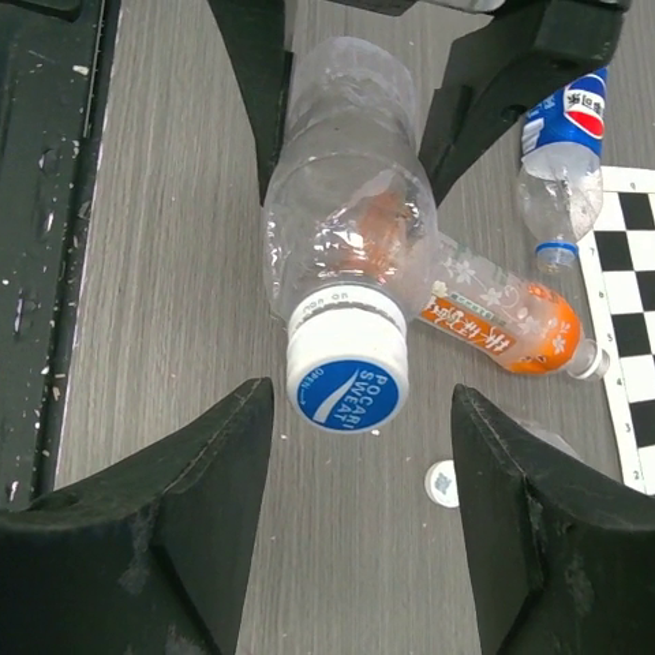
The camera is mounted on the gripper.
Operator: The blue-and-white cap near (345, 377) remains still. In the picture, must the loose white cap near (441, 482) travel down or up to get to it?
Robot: up
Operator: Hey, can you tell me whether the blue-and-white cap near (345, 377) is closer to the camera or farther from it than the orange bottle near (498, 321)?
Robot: closer
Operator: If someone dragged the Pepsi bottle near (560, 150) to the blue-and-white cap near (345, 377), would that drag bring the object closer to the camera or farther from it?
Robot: closer
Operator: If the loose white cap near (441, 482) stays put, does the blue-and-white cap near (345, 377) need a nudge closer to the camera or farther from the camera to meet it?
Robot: farther
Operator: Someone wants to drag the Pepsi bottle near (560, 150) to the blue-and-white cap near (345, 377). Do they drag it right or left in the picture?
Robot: left
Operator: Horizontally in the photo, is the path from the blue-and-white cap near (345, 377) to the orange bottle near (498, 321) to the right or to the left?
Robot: right
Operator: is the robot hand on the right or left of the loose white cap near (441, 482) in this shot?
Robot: left
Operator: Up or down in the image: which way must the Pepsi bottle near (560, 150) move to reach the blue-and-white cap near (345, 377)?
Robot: down
